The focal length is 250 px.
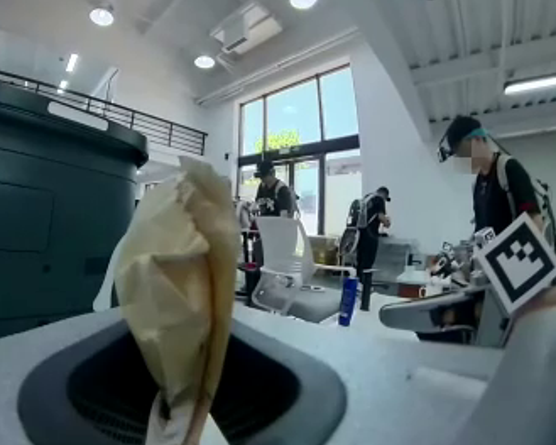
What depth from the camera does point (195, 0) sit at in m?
3.884

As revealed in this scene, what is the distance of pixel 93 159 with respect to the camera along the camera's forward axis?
42.3 centimetres

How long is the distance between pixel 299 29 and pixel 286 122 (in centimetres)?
217.7

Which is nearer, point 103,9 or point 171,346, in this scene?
point 171,346

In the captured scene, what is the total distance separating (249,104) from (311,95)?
1.778m

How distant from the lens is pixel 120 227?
51.7 centimetres

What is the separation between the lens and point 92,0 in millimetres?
3052

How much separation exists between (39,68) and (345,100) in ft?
21.704

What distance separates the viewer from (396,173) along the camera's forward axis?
15.492ft

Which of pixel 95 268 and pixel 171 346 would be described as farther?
pixel 95 268

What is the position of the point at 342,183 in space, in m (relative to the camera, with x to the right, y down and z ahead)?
(1.344, -0.773, 5.498)

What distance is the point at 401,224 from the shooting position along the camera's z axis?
4673 millimetres

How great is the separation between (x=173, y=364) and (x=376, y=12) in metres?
2.340

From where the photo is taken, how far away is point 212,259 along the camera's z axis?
8.2cm

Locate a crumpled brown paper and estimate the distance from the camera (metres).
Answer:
(179,259), 0.075 metres

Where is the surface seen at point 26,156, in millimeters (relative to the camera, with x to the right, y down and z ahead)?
(-430, -104, 282)

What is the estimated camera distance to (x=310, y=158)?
19.160 feet

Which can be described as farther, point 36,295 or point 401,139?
point 401,139
